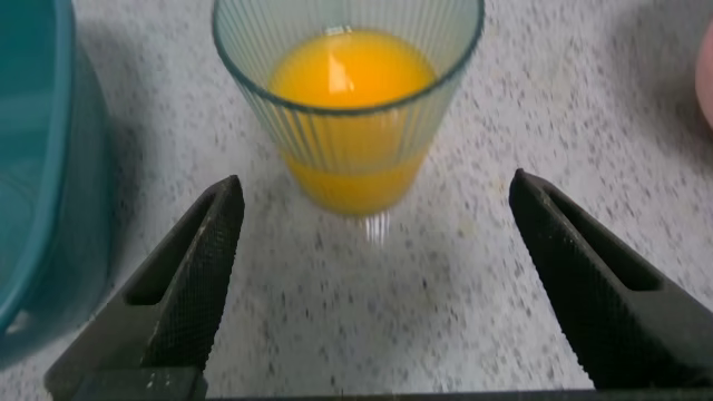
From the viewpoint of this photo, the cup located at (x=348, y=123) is 0.098 meters away.
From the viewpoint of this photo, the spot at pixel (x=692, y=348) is 0.064 meters away.
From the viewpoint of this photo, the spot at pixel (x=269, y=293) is 0.184 meters away.
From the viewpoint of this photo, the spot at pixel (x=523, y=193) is 0.112 meters away.
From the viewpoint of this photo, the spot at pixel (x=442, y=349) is 0.171 meters away.
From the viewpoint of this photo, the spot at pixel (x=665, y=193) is 0.194 meters away.
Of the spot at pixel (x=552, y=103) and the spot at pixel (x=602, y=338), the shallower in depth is the spot at pixel (x=602, y=338).
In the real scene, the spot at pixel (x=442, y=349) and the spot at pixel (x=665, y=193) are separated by 0.150 meters, point to point.
